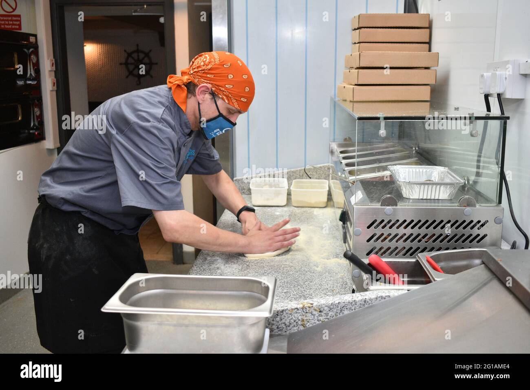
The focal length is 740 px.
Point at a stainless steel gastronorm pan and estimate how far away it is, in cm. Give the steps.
Location: (194, 313)
Opposite edges: (102, 310), (272, 313)
Apparent size = √((272 − 102)² + (313 − 310)²) = 170 px
Real size ≈ 36.5 cm
Depth = focal length × real size / apparent size = 740 × 36.5 / 170 = 158.9 cm
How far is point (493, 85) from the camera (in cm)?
217.8
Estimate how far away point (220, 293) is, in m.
1.72
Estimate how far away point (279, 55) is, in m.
3.25
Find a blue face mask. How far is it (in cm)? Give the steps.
Location: (215, 123)
Opposite edges: (210, 139), (215, 95)
Apparent size = √((215 − 210)² + (139 − 95)²) = 44 px
Real size ≈ 13.6 cm
Depth = focal length × real size / apparent size = 740 × 13.6 / 44 = 228.7 cm
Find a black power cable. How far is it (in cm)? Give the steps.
Location: (482, 139)
Opposite edges: (476, 177), (489, 94)
Apparent size = √((489 − 476)² + (177 − 94)²) = 84 px
Real size ≈ 24.6 cm
Depth = focal length × real size / apparent size = 740 × 24.6 / 84 = 216.7 cm
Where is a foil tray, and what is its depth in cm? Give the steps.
Location: (425, 181)
Opposite edges: (390, 172), (459, 187)
Apparent size = √((459 − 390)² + (187 − 172)²) = 71 px
Real size ≈ 20.4 cm
Depth = focal length × real size / apparent size = 740 × 20.4 / 71 = 212.6 cm
